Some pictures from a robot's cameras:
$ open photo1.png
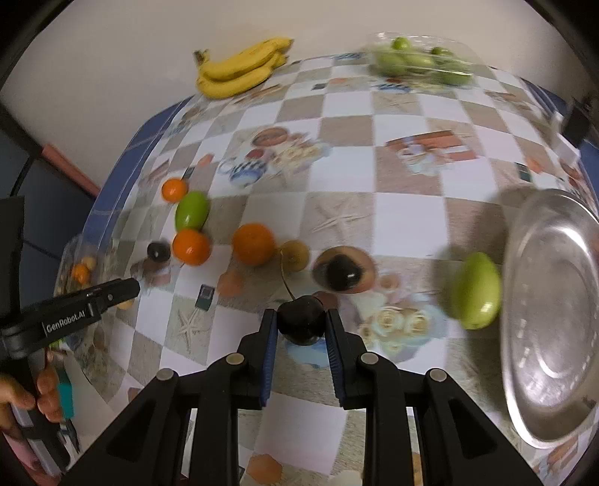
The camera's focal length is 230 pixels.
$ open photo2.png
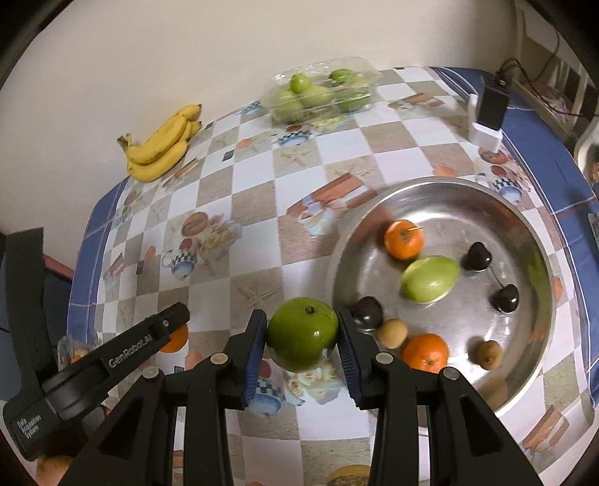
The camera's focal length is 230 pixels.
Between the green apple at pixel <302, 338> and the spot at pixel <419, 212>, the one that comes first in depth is the green apple at pixel <302, 338>.
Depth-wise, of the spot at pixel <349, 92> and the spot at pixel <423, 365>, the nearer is the spot at pixel <423, 365>.
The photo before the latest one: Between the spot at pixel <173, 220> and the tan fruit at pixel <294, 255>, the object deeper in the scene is the spot at pixel <173, 220>.
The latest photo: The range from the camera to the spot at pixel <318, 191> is 265 millimetres.
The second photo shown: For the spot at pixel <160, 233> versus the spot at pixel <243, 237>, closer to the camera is the spot at pixel <243, 237>.
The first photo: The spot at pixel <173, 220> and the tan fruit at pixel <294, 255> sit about 198 millimetres from each other.
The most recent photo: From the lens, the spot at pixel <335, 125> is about 302 millimetres away.
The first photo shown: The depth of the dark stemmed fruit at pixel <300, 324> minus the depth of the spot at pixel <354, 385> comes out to 44 millimetres.
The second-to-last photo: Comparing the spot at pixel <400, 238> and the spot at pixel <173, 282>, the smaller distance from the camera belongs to the spot at pixel <400, 238>.
